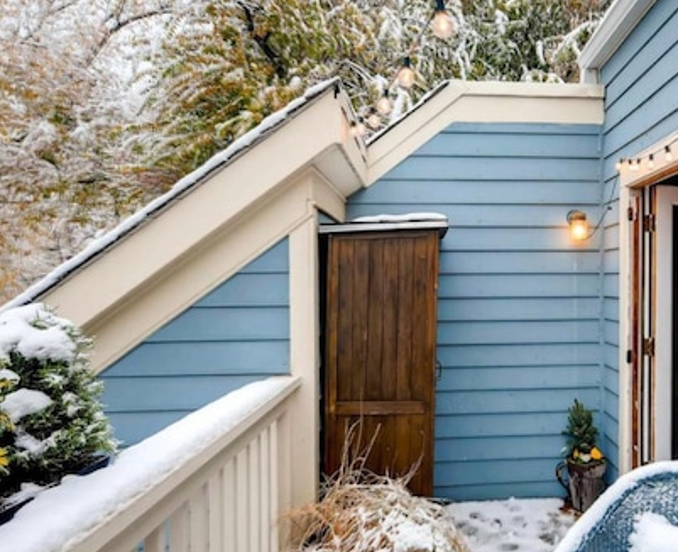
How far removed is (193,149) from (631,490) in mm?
5629

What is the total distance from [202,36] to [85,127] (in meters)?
1.95

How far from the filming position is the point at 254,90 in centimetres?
582

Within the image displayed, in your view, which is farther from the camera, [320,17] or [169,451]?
[320,17]

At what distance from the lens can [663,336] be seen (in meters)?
2.94

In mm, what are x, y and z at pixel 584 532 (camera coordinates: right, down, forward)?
(765, 801, 1494)

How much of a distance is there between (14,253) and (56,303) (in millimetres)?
5383

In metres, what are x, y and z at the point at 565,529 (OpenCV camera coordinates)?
(1.38, 1.55, 2.93)

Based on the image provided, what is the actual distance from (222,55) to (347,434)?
4960 mm

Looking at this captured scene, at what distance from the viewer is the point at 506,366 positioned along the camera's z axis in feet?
11.6

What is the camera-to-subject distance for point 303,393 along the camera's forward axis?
2454 mm

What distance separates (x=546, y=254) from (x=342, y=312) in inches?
69.4

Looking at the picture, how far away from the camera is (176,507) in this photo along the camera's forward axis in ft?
4.20

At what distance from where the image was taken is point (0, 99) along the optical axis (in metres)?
6.48

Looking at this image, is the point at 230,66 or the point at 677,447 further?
the point at 230,66

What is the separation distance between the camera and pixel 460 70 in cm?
552

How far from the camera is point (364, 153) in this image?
11.1ft

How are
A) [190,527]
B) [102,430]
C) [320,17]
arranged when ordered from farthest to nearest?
[320,17] → [190,527] → [102,430]

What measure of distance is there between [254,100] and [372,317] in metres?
3.94

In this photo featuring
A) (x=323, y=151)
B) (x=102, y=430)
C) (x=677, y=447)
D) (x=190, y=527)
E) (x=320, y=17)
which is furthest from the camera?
(x=320, y=17)

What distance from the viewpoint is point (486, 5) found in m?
5.74

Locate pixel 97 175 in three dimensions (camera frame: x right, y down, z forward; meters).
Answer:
(-3.16, -1.30, 6.65)

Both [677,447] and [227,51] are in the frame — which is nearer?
[677,447]
